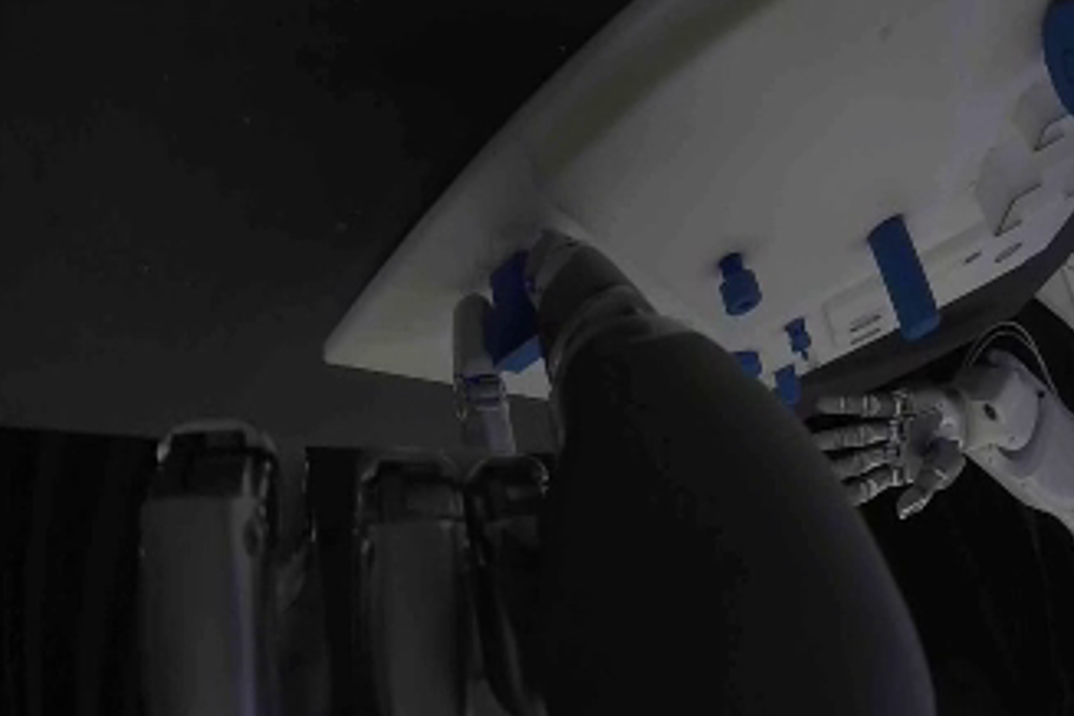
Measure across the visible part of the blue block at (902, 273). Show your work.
Real span: about 3.7 cm
Opposite edges: (884, 224), (924, 332)
Apparent span = sqrt((924 - 884)^2 + (332 - 224)^2) = 115 px
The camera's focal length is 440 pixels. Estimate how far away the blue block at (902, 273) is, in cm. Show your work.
Depth = focal length * real span / apparent span = 440 * 3.7 / 115 = 14.2 cm
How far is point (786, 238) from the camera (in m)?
0.14
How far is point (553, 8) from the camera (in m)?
0.08
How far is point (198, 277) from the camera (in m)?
0.11
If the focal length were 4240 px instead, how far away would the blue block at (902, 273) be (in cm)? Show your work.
Depth = focal length * real span / apparent span = 4240 * 3.7 / 115 = 136.4 cm
